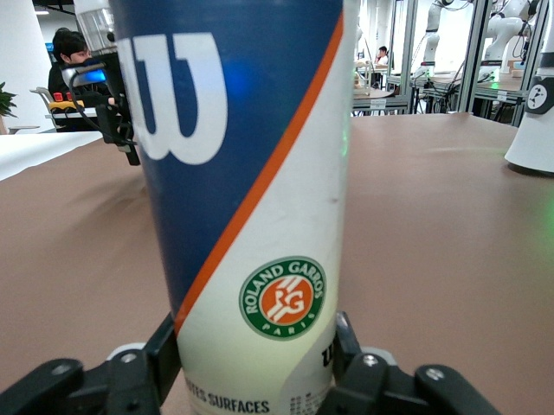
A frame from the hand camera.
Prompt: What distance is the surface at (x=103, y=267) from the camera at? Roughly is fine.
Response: Depth: 34 cm.

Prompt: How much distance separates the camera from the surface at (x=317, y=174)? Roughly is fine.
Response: About 9 cm.

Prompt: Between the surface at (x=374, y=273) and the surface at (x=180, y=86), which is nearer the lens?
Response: The surface at (x=180, y=86), by the look of it.

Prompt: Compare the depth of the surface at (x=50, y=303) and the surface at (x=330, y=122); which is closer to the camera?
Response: The surface at (x=330, y=122) is closer.

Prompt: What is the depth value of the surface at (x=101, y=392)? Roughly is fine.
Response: Maybe 10 cm.

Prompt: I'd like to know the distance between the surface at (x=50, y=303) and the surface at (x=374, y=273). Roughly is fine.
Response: Close to 29 cm.

